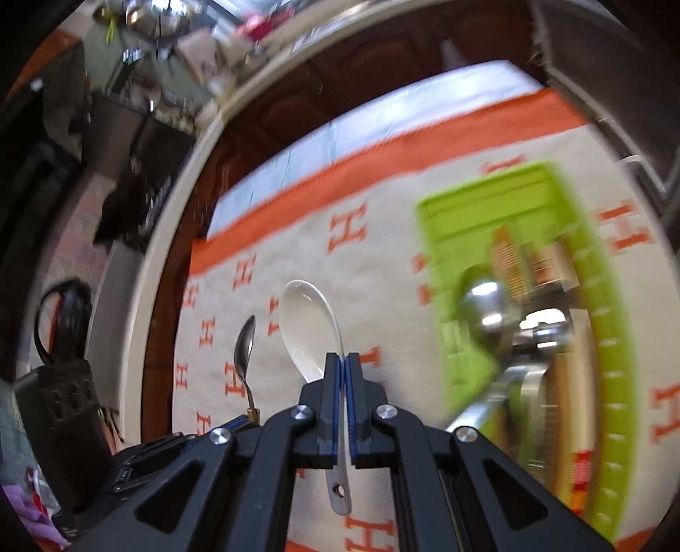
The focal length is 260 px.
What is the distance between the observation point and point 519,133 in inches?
7.08

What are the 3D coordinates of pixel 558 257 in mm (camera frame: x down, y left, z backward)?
(-24, -153, -135)

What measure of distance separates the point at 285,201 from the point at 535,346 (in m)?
0.339

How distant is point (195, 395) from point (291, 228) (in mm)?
284

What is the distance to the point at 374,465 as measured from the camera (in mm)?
65

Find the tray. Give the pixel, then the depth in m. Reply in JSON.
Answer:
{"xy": [467, 212], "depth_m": 0.172}

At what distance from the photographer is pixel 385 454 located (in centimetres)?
6.5

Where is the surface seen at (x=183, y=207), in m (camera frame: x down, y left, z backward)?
(-0.203, 0.377, -0.516)

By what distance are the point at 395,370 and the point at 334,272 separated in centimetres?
11.2

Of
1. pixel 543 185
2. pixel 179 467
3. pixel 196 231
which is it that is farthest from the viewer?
pixel 196 231

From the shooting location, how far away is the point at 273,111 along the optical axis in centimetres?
68.0

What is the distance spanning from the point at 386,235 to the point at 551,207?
149 millimetres

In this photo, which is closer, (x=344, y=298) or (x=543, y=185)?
(x=543, y=185)

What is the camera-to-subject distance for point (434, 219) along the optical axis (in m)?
0.183

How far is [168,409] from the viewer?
0.407 m

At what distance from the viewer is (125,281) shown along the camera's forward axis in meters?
0.414

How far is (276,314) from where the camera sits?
0.913 feet
